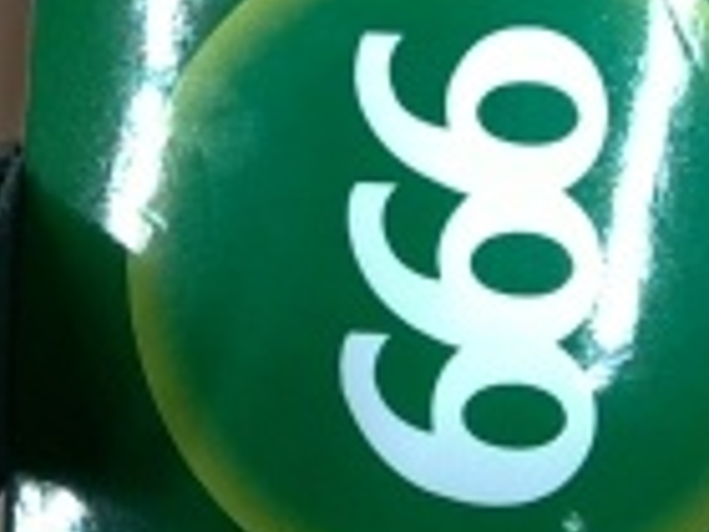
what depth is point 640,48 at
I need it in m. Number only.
0.075
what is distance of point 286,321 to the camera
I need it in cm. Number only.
7.9
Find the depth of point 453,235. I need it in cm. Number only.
7.7
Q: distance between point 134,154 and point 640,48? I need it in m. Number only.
0.037
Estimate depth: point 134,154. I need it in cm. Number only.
7.9
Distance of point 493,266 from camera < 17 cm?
Yes.
